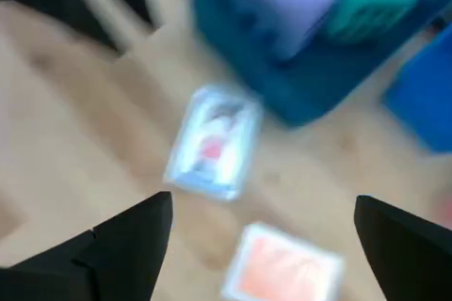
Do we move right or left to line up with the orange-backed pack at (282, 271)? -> Should be right.
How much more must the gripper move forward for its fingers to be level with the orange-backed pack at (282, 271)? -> Around 12.6 cm to go.
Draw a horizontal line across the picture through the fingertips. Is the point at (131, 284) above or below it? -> In the picture, the point at (131, 284) is below the fingertips.
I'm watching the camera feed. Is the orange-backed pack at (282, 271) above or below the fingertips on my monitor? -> The orange-backed pack at (282, 271) appears below the fingertips in the shot.
